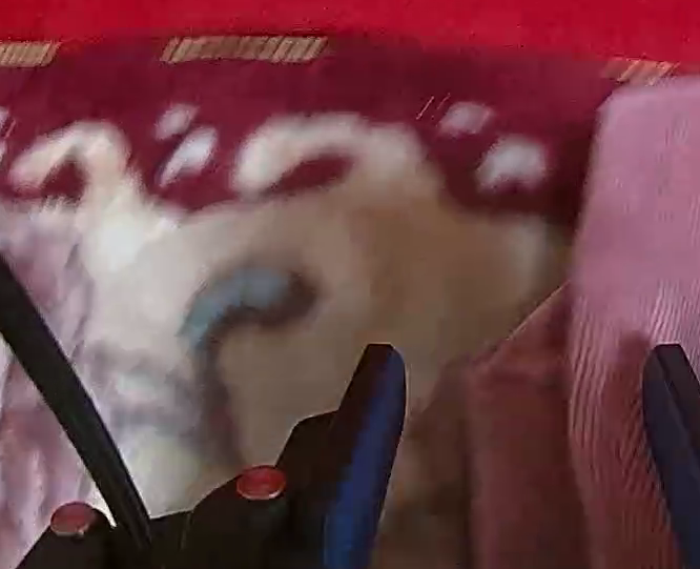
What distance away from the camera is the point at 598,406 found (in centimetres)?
12.6

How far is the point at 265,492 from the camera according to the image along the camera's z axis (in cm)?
9.0

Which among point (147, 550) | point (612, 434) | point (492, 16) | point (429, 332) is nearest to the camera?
point (147, 550)

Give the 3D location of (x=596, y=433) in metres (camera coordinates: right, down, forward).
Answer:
(0.050, 0.032, 0.124)

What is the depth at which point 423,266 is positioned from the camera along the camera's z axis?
0.194 m

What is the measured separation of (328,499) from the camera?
89 millimetres

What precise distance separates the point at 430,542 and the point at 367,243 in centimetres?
9.3

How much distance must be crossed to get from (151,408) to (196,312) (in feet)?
0.113

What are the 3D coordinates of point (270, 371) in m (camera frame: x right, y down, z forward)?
(-0.024, 0.026, 0.190)

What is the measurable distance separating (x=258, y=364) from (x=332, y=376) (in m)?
0.024

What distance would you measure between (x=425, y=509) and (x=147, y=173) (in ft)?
0.520

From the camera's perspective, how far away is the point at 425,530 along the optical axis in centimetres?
16.0

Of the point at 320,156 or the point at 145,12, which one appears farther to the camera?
the point at 145,12

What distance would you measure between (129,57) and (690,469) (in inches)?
10.96

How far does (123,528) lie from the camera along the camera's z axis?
0.087m

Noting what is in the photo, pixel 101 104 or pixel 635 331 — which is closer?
pixel 635 331

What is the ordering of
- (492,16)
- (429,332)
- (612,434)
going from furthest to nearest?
(492,16)
(429,332)
(612,434)

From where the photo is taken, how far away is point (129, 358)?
0.669 feet

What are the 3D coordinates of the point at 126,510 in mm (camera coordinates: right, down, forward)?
(-34, 34, 87)

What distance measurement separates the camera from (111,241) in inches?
8.90

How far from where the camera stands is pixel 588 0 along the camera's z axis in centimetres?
24.3

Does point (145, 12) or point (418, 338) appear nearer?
point (418, 338)

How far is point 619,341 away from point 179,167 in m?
0.172
